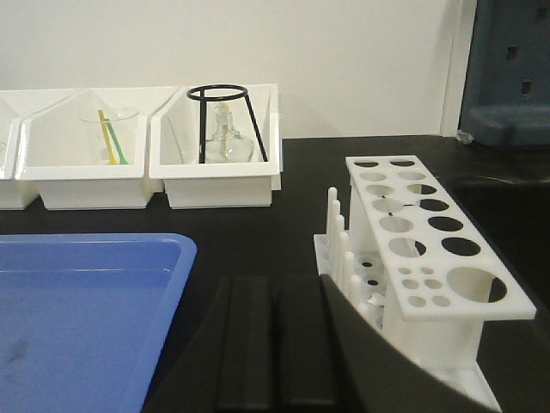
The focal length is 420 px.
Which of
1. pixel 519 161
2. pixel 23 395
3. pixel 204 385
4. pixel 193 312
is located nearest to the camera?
pixel 204 385

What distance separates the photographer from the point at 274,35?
71.3 cm

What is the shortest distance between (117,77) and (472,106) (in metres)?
0.611

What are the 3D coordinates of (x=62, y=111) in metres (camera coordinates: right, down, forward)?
(-0.299, -0.116, 0.599)

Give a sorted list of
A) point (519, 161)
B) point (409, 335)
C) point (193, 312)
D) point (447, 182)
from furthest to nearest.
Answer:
point (519, 161) → point (447, 182) → point (193, 312) → point (409, 335)

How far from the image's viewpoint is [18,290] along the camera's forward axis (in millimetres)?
404

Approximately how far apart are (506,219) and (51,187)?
1.810 feet

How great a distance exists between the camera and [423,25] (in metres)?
0.704

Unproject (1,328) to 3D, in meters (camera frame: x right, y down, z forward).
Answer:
(-0.231, 0.113, 0.360)

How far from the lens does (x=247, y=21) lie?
0.704 meters

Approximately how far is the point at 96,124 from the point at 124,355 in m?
0.334

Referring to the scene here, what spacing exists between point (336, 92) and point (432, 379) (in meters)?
0.719

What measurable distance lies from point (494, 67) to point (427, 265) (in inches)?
22.58

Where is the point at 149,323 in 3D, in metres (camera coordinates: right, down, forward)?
(-0.106, 0.108, 0.358)

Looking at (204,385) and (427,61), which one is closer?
(204,385)

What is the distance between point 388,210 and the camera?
330 millimetres

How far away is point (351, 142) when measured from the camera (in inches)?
29.93

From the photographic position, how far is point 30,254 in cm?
42.2

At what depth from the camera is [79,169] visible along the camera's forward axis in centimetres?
50.8

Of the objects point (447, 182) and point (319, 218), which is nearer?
point (319, 218)

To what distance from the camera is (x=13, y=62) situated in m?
0.737
